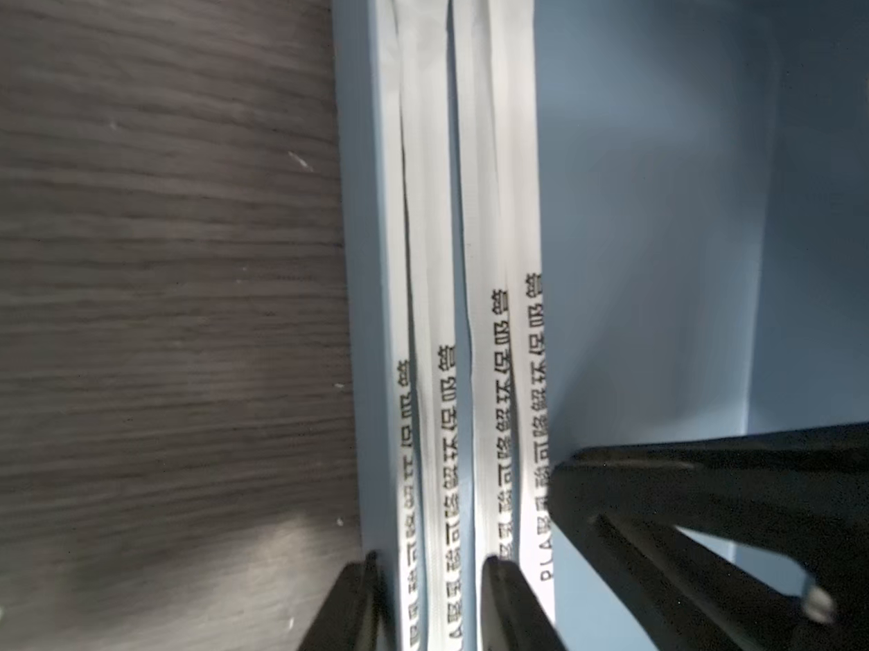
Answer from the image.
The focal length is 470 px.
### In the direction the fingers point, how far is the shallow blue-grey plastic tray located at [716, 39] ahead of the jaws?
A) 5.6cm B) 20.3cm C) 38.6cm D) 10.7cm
D

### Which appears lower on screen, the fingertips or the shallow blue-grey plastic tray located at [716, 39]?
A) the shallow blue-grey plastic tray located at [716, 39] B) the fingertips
B

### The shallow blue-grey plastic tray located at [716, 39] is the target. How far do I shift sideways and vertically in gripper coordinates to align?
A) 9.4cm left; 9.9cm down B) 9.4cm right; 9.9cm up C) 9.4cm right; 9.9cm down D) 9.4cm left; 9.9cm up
B

